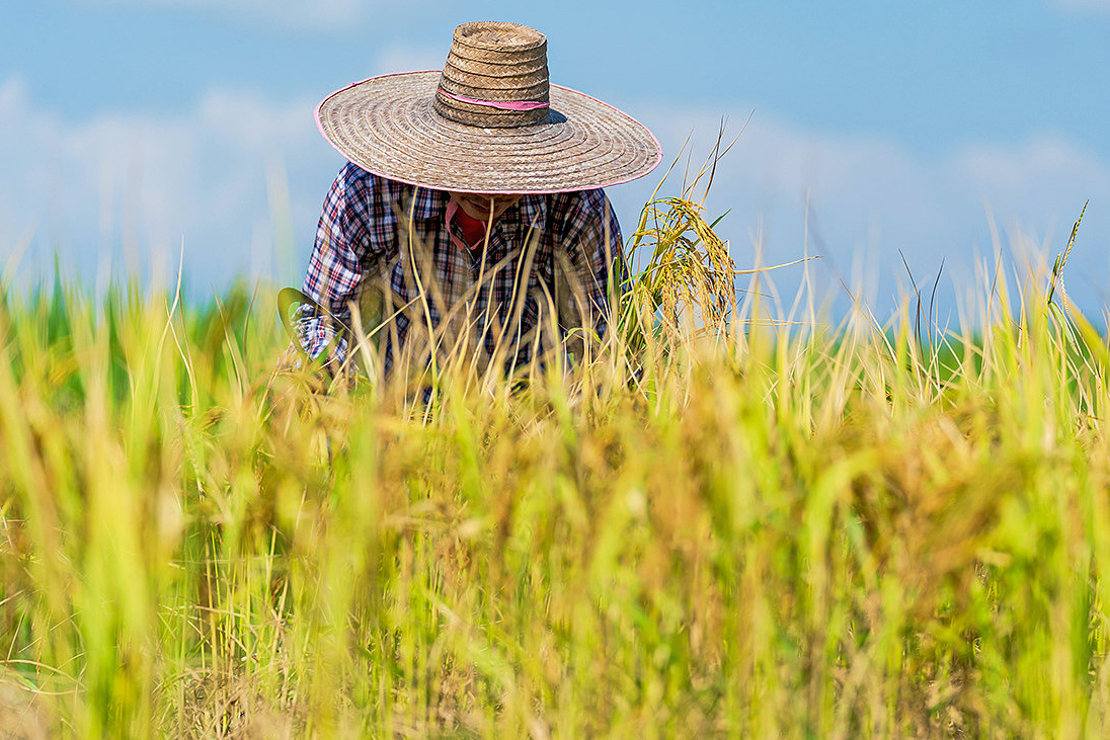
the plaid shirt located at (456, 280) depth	252 centimetres.
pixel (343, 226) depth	254 centimetres.
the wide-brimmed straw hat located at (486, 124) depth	244 centimetres.
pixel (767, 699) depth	149 centimetres.
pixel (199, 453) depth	176 centimetres.
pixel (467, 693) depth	171 centimetres.
